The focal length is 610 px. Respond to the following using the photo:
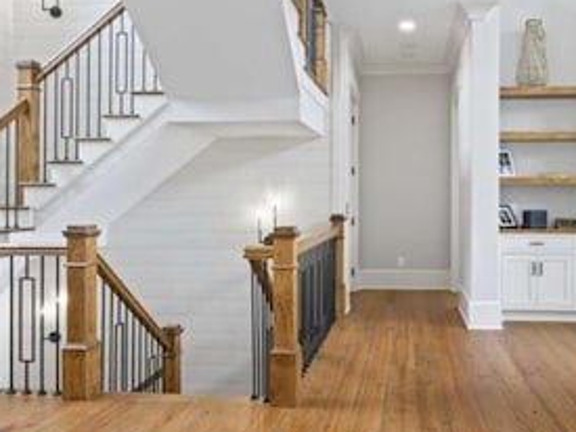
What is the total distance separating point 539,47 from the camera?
19.6 ft

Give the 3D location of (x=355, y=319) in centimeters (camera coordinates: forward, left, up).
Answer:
(574, -66, -97)

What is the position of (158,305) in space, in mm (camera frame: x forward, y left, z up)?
(6533, 1284, -909)

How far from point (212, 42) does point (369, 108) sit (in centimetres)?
366

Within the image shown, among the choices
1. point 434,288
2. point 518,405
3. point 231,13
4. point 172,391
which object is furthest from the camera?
point 434,288

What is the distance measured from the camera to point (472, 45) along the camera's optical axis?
508cm

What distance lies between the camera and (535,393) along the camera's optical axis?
350cm

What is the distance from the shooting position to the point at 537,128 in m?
6.11

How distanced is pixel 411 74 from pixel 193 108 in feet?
11.9

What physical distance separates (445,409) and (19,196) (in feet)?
12.1

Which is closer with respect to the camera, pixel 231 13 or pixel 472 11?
pixel 231 13

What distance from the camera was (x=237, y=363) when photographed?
6382mm

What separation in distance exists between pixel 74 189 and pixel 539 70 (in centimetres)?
452

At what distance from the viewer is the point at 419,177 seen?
25.0 ft

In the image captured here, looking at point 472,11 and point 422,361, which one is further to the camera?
point 472,11

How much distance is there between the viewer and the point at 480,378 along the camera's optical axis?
3.83m

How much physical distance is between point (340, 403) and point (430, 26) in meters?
3.88

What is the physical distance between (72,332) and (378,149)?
196 inches

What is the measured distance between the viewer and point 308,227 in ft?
20.4

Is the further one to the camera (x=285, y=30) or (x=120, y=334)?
(x=120, y=334)

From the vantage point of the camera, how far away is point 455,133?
6.65 m

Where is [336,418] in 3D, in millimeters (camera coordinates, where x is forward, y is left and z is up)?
(3174, -268, -1041)

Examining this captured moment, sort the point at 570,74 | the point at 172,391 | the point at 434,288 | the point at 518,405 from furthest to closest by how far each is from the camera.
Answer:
the point at 434,288
the point at 570,74
the point at 172,391
the point at 518,405
